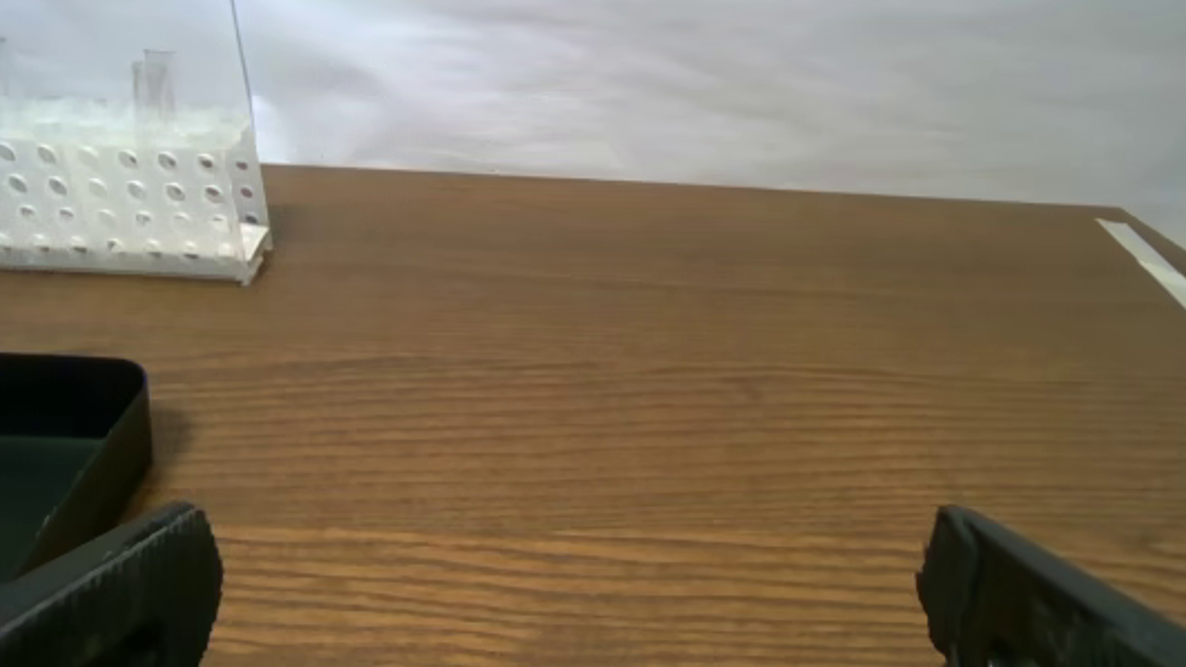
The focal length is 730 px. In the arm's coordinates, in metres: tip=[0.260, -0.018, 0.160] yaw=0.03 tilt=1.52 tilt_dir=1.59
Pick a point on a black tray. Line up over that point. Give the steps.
Black tray: at (3, 438)
Spot straight below the gripper: below the image
Offset right in the image: about -0.253 m
Offset up in the image: about 0.185 m
Image right, in the arm's axes = (cos(yaw), sin(yaw)) = (cos(0.03), sin(0.03)) = (1.000, 0.030)
Image up, in the arm's axes = (-sin(yaw), cos(yaw)) = (-0.030, 1.000)
Move = offset right * image right + offset up * image up = -0.253 * (1.000, 0.030) + 0.185 * (-0.030, 1.000) = (-0.259, 0.177) m
Goal = tip + move = (0.260, -0.018) + (-0.259, 0.177) = (0.001, 0.159) m
Distance to move = sqrt((-0.259)^2 + 0.177^2) = 0.314 m
Already lined up (within 0.02 m)? 0.314 >= 0.02, so no
